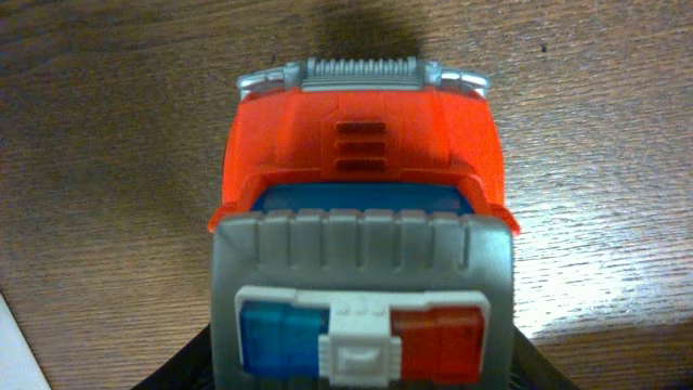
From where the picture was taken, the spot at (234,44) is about 0.10 meters away.
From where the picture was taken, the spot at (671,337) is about 0.12 meters away.
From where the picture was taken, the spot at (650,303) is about 0.12 meters away.
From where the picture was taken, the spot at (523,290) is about 0.12 meters away.
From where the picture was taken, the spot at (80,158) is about 0.11 meters away.
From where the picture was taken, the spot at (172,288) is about 0.12 meters away.
